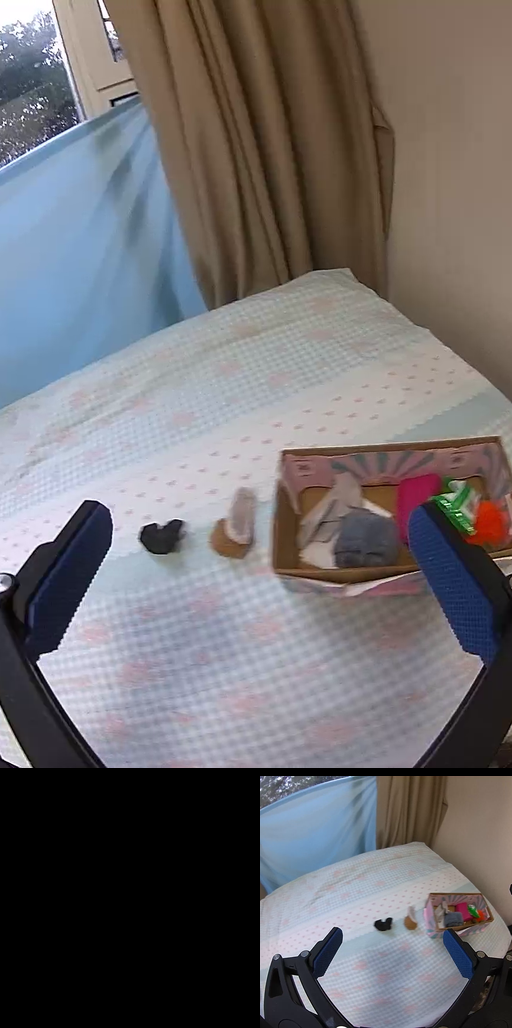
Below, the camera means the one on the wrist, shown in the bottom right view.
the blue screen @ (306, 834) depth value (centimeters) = 65
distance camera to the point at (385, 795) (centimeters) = 55
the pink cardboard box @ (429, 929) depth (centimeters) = 48
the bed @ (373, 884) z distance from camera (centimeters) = 65
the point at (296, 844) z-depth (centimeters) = 66
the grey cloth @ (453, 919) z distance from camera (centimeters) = 44
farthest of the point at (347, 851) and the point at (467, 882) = point at (347, 851)
